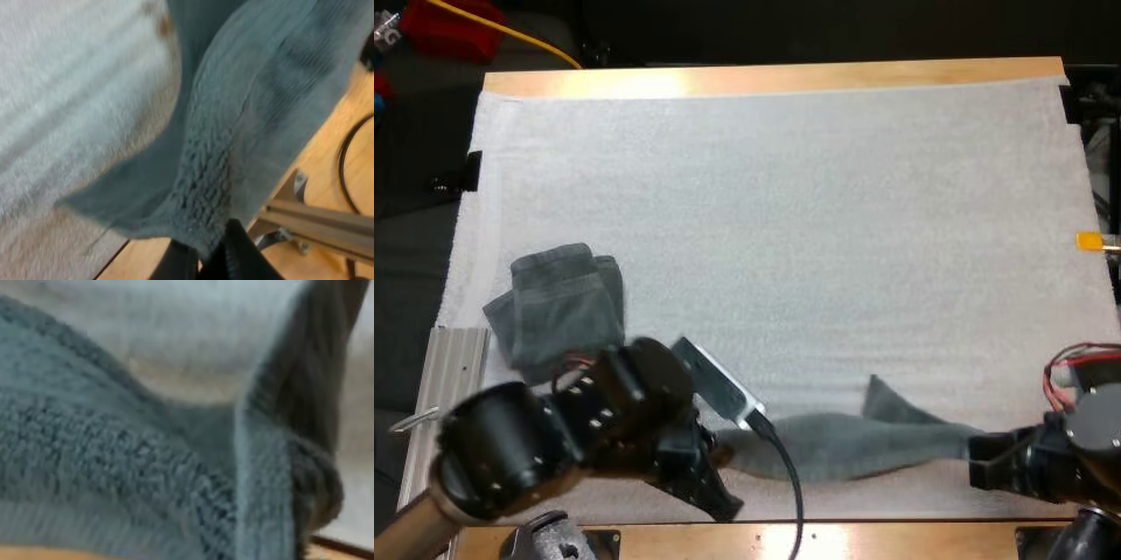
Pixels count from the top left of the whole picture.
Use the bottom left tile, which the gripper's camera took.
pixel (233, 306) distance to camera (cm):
43.9
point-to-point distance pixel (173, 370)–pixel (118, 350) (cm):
4.0
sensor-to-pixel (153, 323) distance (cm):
46.5
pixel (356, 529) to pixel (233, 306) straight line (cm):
13.7
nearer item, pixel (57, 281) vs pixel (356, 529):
pixel (356, 529)
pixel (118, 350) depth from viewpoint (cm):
47.6
